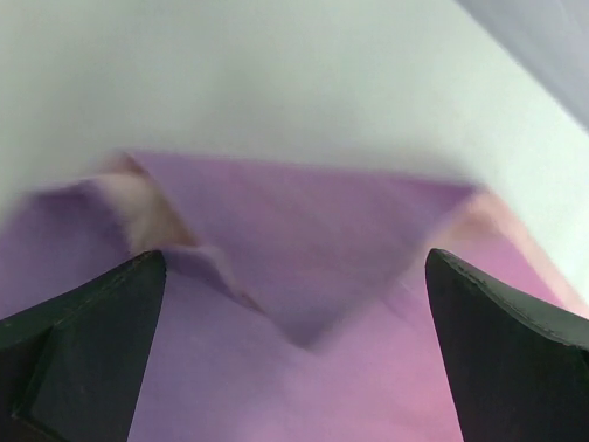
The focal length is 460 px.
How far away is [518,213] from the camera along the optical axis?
202mm

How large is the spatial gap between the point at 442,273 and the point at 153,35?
11.3cm

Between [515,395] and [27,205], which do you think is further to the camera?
[27,205]

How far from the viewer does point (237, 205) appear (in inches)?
6.13

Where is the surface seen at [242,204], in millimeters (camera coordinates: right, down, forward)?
(-18, -6, 156)

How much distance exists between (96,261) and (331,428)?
0.110 meters

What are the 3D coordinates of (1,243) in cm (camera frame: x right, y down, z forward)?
(-8.7, 0.7, 13.3)

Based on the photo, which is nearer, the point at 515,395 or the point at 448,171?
the point at 515,395

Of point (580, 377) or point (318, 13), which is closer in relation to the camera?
point (580, 377)

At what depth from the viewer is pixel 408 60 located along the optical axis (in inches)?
6.75

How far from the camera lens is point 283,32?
0.502 feet

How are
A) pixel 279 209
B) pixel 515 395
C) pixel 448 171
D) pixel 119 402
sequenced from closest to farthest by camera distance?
1. pixel 515 395
2. pixel 119 402
3. pixel 279 209
4. pixel 448 171

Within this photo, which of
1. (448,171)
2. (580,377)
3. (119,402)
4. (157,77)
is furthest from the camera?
(448,171)

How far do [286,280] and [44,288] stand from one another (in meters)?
0.079

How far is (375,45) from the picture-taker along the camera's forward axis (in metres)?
0.166

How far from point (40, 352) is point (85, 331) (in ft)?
0.054

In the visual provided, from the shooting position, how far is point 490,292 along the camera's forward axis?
4.13 inches

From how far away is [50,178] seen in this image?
134mm

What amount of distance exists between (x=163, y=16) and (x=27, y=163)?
0.197ft

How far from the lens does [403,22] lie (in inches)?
6.64

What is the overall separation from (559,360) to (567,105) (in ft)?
0.554

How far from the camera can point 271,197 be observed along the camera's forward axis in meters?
0.160

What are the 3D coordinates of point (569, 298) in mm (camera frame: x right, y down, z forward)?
(133, 37, 221)
